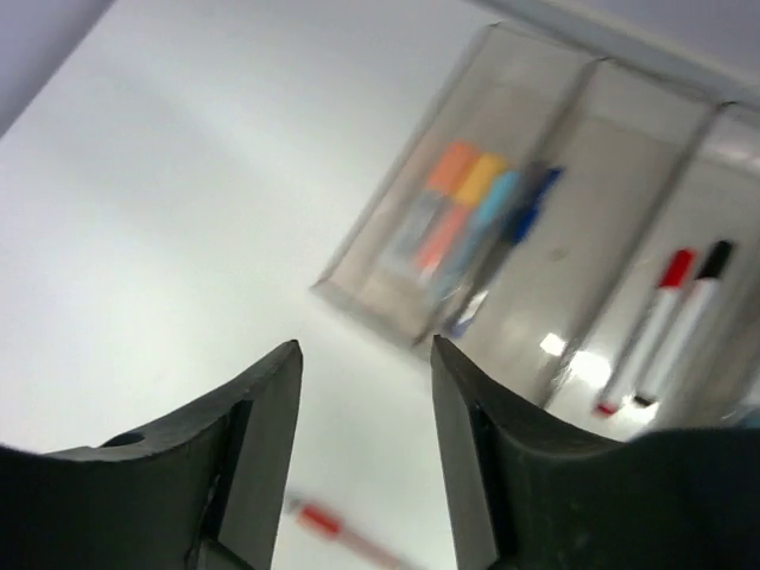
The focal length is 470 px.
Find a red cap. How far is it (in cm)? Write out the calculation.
Position in the image: (677, 272)
Edges: (668, 287), (687, 250)
Size in the image = √((687 − 668)² + (287 − 250)²) = 42 px
Actual size ≈ 2.8 cm
Distance = focal length × actual size / size in the image = 470 × 2.8 / 42 = 31.3 cm
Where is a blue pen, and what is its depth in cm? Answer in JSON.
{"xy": [515, 232], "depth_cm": 33.9}
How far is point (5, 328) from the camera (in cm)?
45.6
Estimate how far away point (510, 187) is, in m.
0.339
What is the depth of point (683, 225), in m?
0.316
